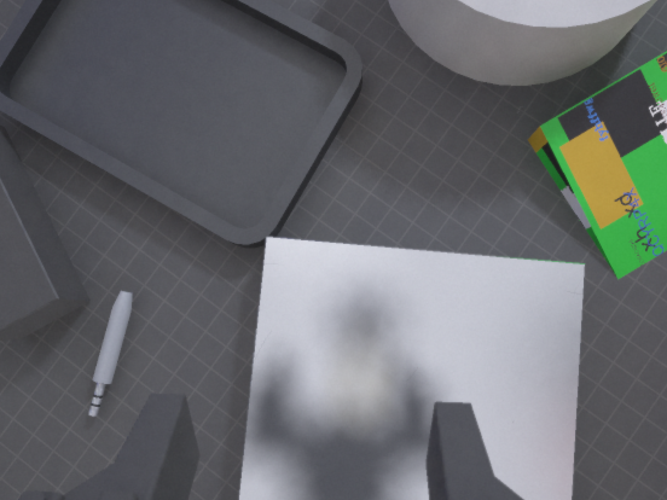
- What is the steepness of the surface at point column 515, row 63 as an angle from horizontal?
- 90°
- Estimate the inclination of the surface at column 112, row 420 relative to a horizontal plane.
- 0°
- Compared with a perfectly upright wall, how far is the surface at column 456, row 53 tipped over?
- 0°
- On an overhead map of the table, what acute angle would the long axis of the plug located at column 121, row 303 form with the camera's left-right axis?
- 76°
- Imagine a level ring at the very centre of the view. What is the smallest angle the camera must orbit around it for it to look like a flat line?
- 82°
